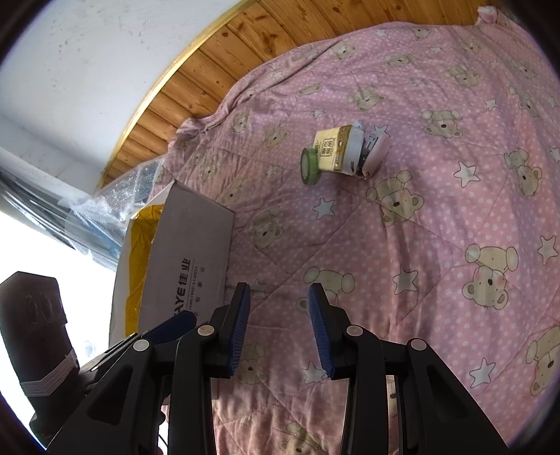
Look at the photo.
what depth is the stapler near (372, 155) at
22.3 centimeters

What's the distance from my viewpoint to the spot at pixel (378, 254)?
20.1 centimeters

Depth estimate for the spot at pixel (166, 130), please.
62.0 centimeters

Verify: the spot at pixel (247, 218) has smaller depth from the camera than the spot at pixel (102, 236).
Yes

Identify the one closer to the camera: the spot at pixel (407, 174) or the spot at pixel (272, 185).
The spot at pixel (407, 174)

If you measured straight from the stapler near (372, 155) to the spot at pixel (272, 185) with a ruler, what would you get?
16.1 centimeters

How long would a straight line from the spot at pixel (234, 245) to the spot at pixel (407, 174) be?
26.1 centimeters

